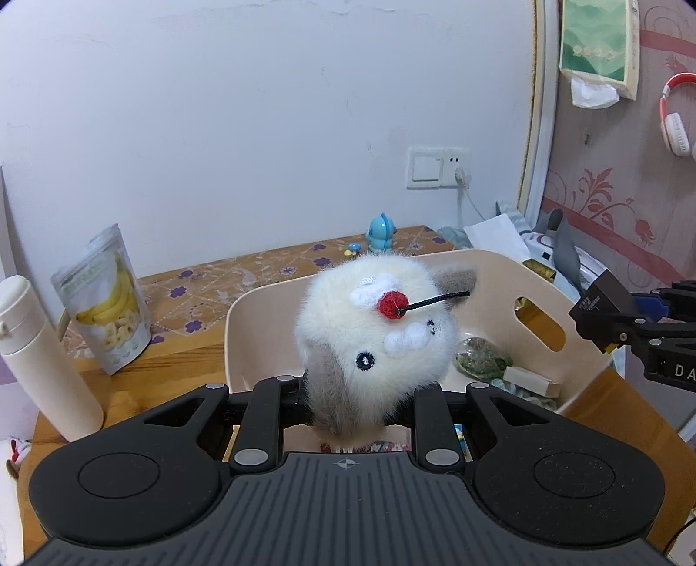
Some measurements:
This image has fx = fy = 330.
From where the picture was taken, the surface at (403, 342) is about 10.2 centimeters away.
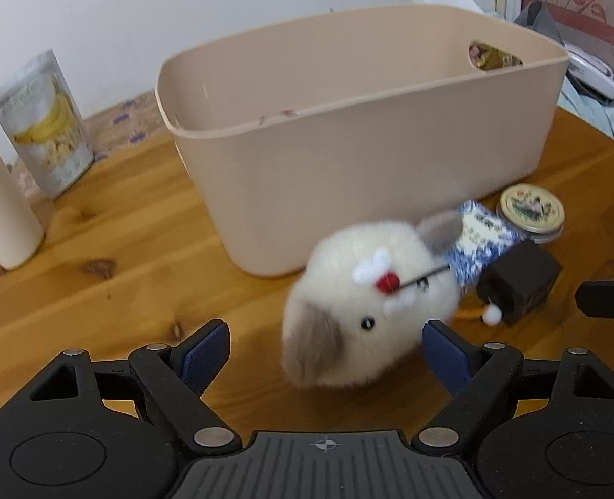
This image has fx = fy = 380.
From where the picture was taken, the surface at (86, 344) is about 23.6 centimeters away.
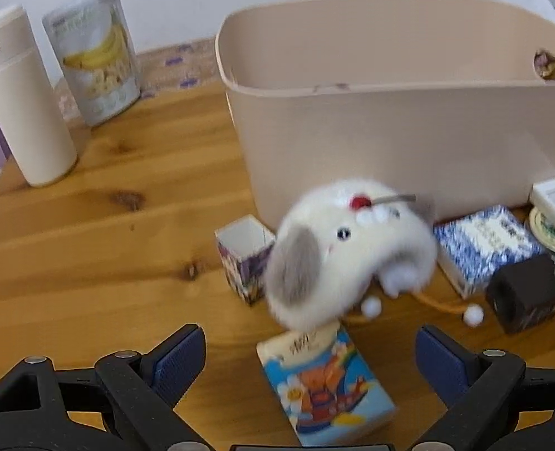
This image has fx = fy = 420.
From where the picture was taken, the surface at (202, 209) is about 32.3 centimeters away.
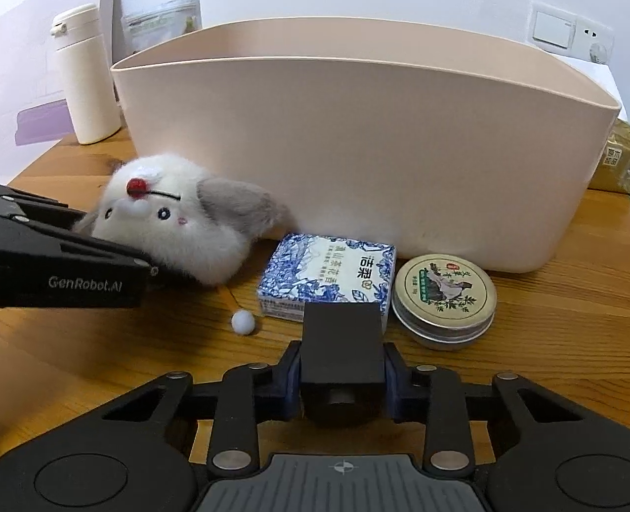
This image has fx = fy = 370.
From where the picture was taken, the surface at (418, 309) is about 16.4 centimeters away.
